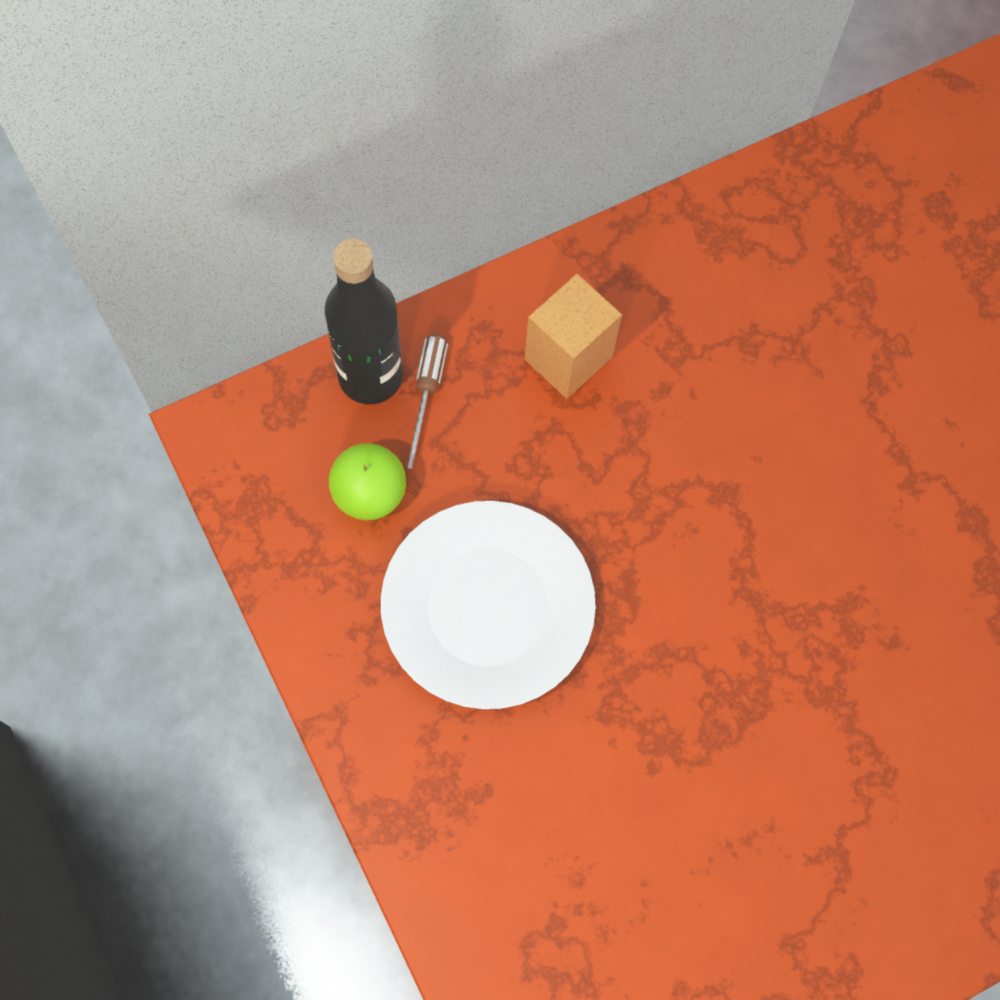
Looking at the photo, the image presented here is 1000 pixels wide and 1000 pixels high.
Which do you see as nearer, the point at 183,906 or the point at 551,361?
the point at 551,361

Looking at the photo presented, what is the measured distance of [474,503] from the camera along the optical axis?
1.341 m

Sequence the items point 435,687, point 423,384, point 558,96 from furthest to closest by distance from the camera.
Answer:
point 558,96
point 423,384
point 435,687

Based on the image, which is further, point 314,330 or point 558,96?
point 314,330

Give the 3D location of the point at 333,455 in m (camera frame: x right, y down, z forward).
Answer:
(-0.150, -0.040, 1.372)

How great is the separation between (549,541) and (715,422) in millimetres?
195

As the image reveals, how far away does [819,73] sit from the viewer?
2.245m

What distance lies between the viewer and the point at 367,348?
4.173ft

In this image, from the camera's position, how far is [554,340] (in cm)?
131.2

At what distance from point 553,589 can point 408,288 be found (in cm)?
99.7

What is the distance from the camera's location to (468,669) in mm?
1305

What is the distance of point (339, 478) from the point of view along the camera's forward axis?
130.7 centimetres

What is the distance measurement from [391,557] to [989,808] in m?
0.554

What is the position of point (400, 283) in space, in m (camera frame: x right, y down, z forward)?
(-0.144, -0.314, 2.202)

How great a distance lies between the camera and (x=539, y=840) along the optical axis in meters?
1.267

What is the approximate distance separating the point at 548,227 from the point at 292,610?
1102 mm

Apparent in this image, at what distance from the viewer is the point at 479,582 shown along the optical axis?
133.3cm
